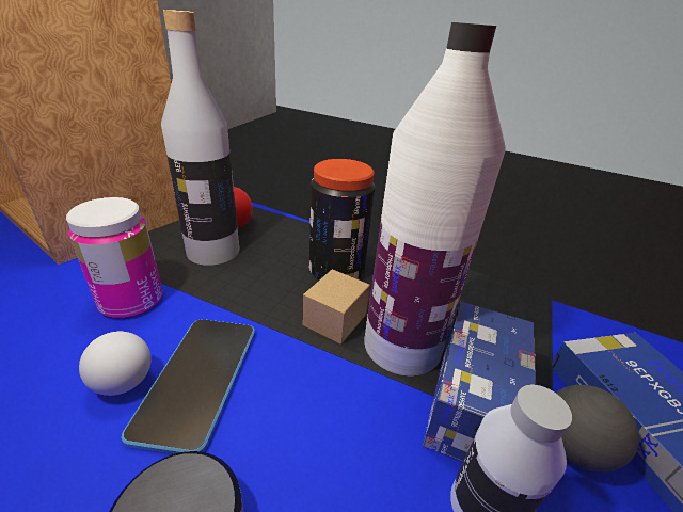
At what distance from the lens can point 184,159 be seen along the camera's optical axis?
444 mm

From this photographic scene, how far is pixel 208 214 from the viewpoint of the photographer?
48.7cm

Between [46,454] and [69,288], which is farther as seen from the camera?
[69,288]

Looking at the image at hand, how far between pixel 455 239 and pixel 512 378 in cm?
12.6

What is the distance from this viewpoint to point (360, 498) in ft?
0.94

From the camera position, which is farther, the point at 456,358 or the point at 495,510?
the point at 456,358

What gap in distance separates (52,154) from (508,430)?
556 millimetres

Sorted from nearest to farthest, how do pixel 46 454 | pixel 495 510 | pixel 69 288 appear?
pixel 495 510, pixel 46 454, pixel 69 288

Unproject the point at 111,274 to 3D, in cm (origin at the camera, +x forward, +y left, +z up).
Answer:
(39.2, 24.2, -2.0)

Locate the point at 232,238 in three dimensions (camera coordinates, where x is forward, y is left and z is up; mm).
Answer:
(529, 155, 25)

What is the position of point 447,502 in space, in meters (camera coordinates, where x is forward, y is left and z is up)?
(0.290, -0.082, -0.192)

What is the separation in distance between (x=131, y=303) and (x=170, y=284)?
7.1cm

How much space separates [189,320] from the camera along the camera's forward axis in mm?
435

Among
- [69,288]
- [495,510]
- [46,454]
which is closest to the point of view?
[495,510]

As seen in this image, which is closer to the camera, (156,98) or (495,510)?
(495,510)

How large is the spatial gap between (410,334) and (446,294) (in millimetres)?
54

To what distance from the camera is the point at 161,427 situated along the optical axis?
0.32 meters

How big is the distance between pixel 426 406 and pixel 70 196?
0.51 metres

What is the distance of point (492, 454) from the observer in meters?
0.23

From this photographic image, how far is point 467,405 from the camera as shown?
0.936 feet

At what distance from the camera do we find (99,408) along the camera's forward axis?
0.34 meters

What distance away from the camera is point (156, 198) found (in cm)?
58.3

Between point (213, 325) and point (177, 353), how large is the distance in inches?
1.93
